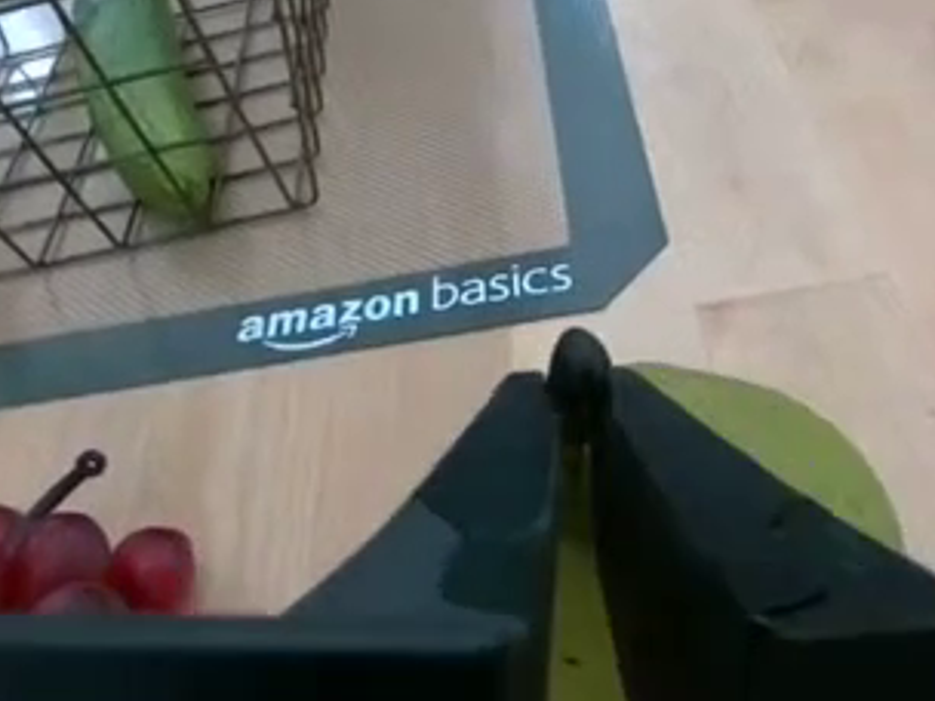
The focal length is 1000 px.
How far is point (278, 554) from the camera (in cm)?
21.6
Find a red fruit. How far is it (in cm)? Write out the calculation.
Location: (152, 561)
Edges: (113, 564), (196, 573)
Span in the image = √((196 - 113)² + (573 - 564)²) = 83 px
Physical span ≈ 1.7 cm
Distance = focal length · physical span / span in the image = 1000 · 1.7 / 83 = 20.5 cm
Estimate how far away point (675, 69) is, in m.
0.321
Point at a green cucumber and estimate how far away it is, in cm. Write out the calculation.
Location: (127, 19)
Edges: (87, 111), (187, 83)
Span in the image = √((187 - 87)² + (111 - 83)²) = 104 px
Physical span ≈ 3.3 cm
Distance = focal length · physical span / span in the image = 1000 · 3.3 / 104 = 31.7 cm
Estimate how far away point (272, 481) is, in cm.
23.2
